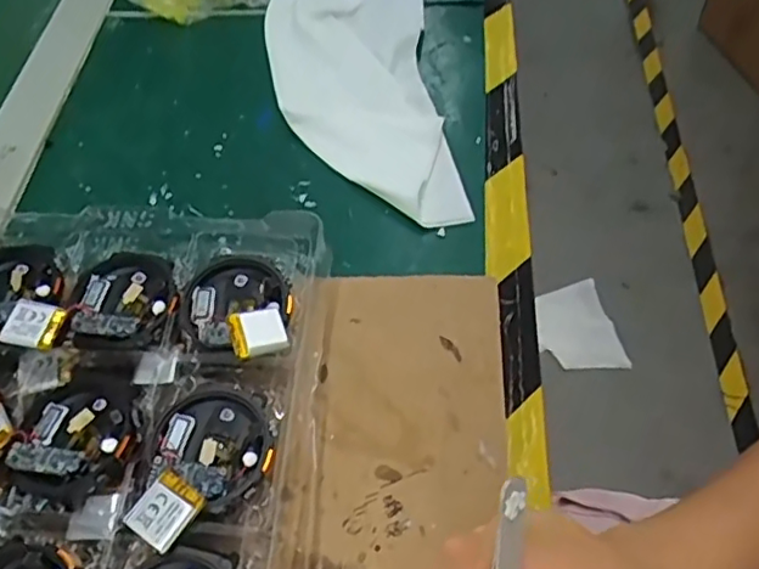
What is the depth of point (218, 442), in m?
0.274
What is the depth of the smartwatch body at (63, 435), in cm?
28.4
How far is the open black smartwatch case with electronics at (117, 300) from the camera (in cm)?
32.3
